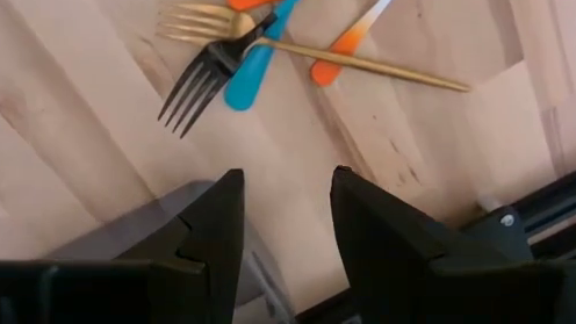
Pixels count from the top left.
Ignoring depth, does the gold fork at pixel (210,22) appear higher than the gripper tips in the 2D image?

Yes.

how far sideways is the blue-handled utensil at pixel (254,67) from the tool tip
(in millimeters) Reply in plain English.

Seen from the wrist camera, the blue-handled utensil at pixel (254,67) is offset from the fingertips by 12 millimeters to the left.

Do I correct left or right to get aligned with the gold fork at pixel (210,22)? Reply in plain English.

Relative to the end effector, the gold fork at pixel (210,22) falls on the left.

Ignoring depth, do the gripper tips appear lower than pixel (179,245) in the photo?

No.

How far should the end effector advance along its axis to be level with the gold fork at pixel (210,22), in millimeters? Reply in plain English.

Counting only the direction the gripper points, the gold fork at pixel (210,22) is ahead of the jaw tips by 142 millimeters.

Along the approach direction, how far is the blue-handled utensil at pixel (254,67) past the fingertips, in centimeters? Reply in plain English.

The forward offset of the blue-handled utensil at pixel (254,67) from the gripper's fingertips along the gripper's pointing direction is 14.2 centimeters.

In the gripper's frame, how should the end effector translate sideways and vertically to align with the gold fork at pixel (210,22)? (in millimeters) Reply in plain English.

The sideways and vertical offset from the gripper's axis to the gold fork at pixel (210,22) is 39 millimeters to the left and 29 millimeters up.

